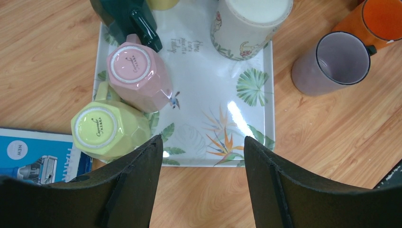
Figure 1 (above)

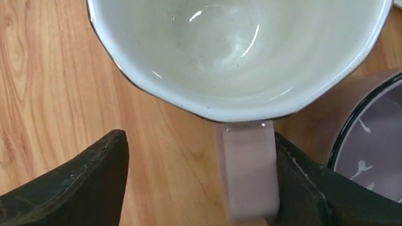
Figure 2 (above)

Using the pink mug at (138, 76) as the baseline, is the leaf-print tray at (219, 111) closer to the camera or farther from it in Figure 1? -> farther
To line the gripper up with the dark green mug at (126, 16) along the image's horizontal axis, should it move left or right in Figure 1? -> left
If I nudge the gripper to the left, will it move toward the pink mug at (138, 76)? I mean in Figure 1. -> yes
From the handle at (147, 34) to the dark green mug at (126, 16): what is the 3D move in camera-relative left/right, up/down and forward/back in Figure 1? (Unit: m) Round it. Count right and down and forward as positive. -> (-0.02, -0.02, -0.02)
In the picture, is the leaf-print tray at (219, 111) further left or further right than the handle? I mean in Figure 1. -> right
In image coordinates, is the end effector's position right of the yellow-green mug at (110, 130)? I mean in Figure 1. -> yes
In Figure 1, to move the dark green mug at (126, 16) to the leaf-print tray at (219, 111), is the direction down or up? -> down
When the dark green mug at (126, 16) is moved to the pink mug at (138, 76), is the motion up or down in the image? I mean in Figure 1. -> down
